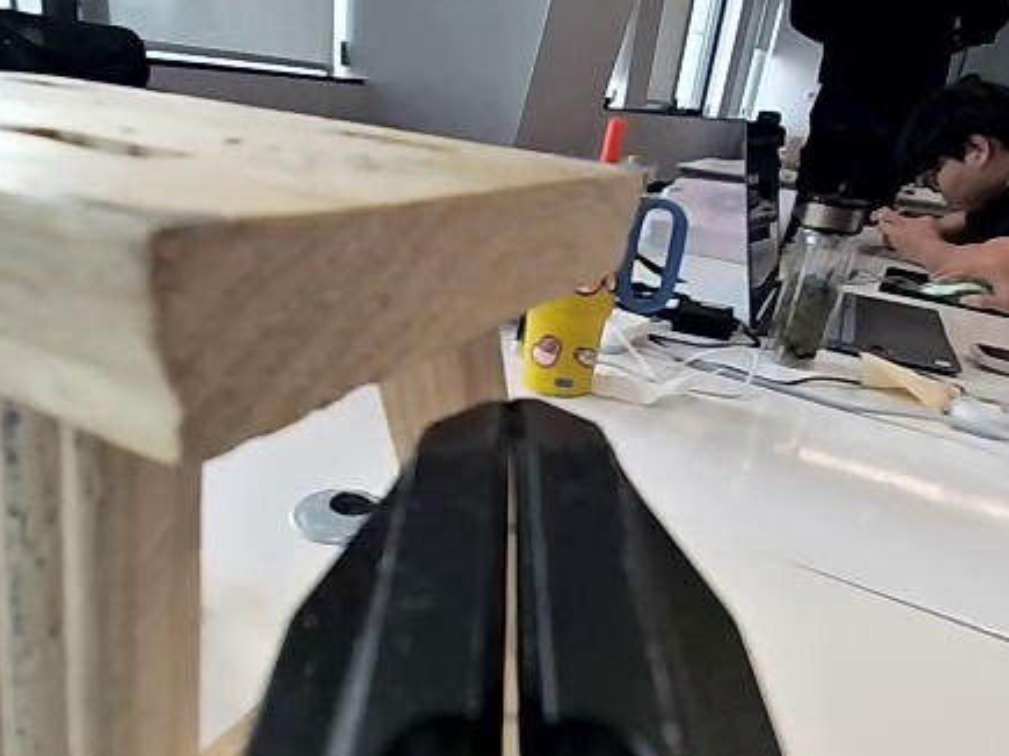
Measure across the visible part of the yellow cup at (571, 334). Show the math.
Physical size: about 6.4 cm
Opposite edges: (527, 328), (599, 339)
Apparent size = sqrt((599 - 527)^2 + (339 - 328)^2) = 73 px
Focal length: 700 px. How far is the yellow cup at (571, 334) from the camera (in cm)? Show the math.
Distance = focal length * physical size / apparent size = 700 * 6.4 / 73 = 61.4 cm
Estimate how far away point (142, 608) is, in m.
0.088
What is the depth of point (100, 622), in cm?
8.6
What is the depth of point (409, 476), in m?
0.085
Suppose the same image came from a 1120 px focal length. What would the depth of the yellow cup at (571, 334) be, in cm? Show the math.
Distance = focal length * physical size / apparent size = 1120 * 6.4 / 73 = 98.2 cm
